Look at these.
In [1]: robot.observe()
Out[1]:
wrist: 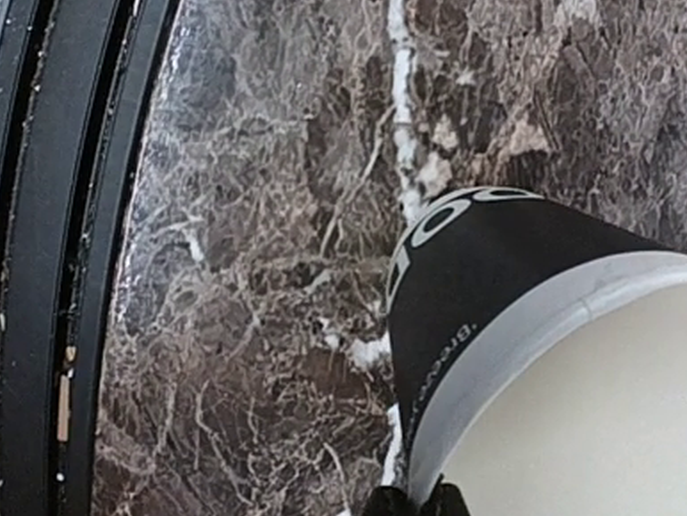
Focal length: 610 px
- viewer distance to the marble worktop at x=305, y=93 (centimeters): 18.9
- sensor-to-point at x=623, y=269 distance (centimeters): 8.7
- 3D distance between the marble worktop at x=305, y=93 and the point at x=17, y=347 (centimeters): 14.1
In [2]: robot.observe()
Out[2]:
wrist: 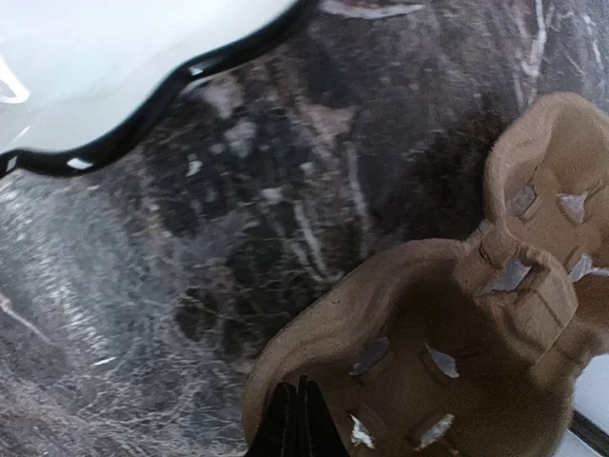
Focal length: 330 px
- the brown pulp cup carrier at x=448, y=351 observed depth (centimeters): 11.6
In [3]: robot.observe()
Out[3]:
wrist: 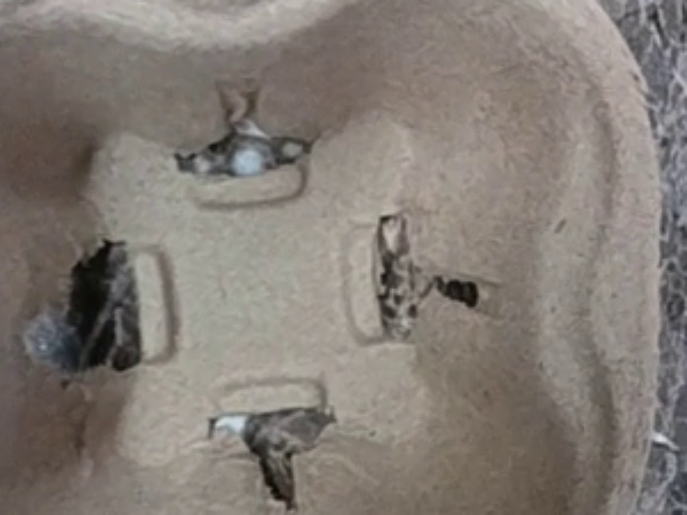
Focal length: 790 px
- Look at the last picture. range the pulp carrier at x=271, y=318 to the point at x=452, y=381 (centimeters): 3.3
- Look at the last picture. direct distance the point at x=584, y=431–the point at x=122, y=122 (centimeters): 8.1
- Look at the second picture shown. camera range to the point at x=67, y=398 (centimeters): 9.1
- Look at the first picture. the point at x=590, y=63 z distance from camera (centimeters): 19.1
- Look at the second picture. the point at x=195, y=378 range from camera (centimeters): 10.7
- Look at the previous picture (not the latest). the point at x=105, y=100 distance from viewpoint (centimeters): 6.8
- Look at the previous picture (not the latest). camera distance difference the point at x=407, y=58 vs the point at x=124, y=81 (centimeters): 3.4
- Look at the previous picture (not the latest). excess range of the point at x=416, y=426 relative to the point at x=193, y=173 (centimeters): 2.2
